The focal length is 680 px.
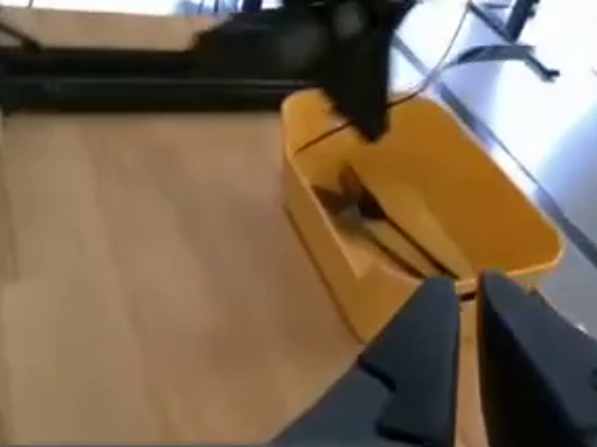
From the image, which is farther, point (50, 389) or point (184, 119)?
point (184, 119)

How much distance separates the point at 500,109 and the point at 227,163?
2.304 metres

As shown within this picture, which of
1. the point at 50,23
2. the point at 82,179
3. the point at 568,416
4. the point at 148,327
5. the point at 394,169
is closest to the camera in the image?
the point at 568,416

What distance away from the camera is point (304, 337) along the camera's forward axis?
43.2 cm

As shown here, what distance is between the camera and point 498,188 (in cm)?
48.4

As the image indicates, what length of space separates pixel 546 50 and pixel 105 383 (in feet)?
10.735

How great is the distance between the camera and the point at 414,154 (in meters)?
0.553

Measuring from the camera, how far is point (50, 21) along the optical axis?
646 mm

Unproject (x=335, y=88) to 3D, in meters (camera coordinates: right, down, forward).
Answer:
(0.022, -0.076, 0.375)

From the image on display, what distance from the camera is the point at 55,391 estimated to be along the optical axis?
0.373m

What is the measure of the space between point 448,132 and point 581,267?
162.4 centimetres

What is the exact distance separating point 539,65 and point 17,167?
297.6cm

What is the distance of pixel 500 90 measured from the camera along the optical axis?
2.781 meters

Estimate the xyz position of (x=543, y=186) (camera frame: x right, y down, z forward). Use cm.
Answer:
(85.9, -13.0, 226.3)

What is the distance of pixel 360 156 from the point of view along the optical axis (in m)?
0.550

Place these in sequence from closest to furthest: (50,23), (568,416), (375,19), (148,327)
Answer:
(568,416) → (375,19) → (148,327) → (50,23)

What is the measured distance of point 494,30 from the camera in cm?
327.0

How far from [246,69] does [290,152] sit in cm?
18.7

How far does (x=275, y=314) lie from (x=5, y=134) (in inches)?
9.73

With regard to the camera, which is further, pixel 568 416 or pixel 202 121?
pixel 202 121

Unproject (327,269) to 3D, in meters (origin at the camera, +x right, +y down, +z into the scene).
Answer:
(0.021, 0.030, 0.460)

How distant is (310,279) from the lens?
0.471 metres

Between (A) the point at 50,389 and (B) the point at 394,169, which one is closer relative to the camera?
(A) the point at 50,389
